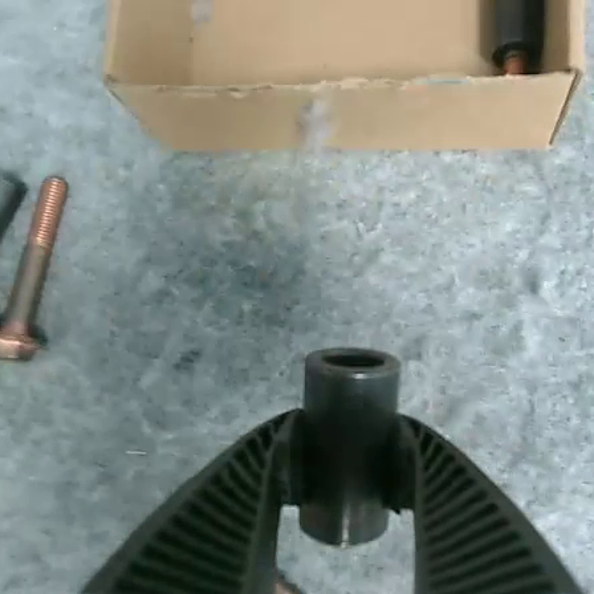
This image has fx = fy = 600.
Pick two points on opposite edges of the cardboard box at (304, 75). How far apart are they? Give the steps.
Real size ≈ 14.8 cm
Edge pixels: (106, 75), (580, 75)
Size in the image = 580 − 106 = 474 px
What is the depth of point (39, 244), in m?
0.234
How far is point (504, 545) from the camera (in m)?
0.089
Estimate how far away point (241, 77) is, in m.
0.244
